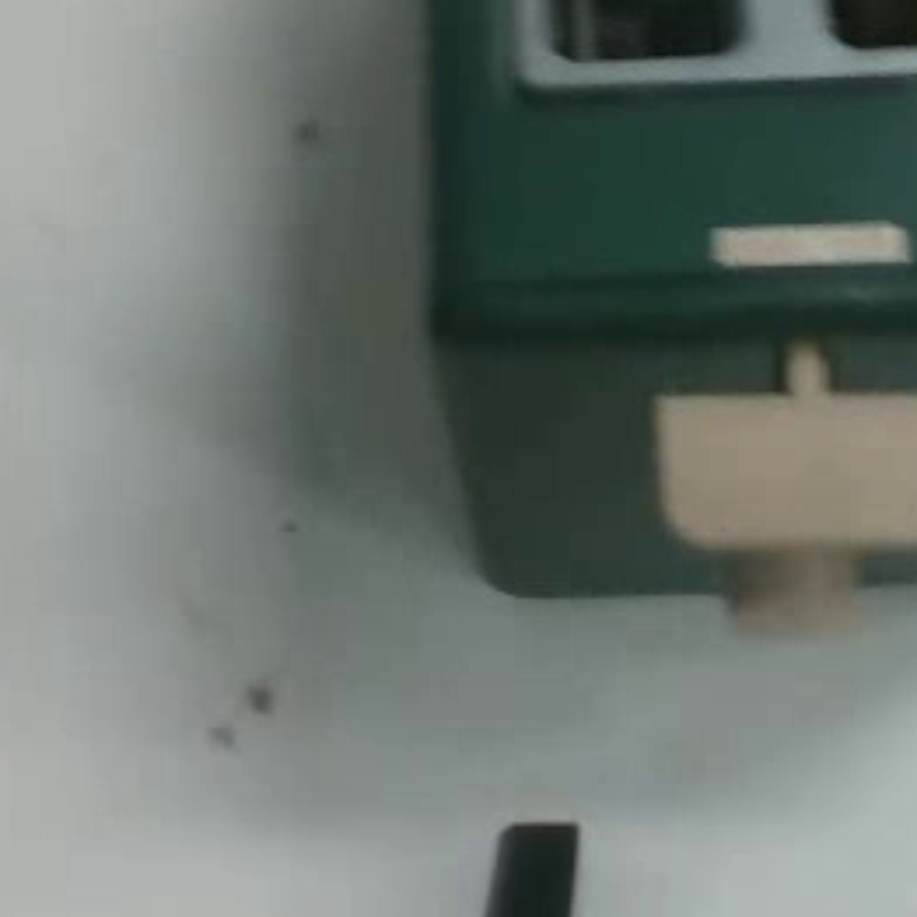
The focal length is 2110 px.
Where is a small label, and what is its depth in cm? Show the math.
Position in the image: (757, 243)
Edge pixels: (715, 248), (908, 242)
Size in pixels = sqrt((908 - 715)^2 + (248 - 242)^2) = 193 px
Real size: about 3.1 cm
Distance = focal length * real size / size in pixels = 2110 * 3.1 / 193 = 33.9 cm
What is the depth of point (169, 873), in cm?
46.7
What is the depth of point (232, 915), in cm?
46.4
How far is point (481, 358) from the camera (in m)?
0.35
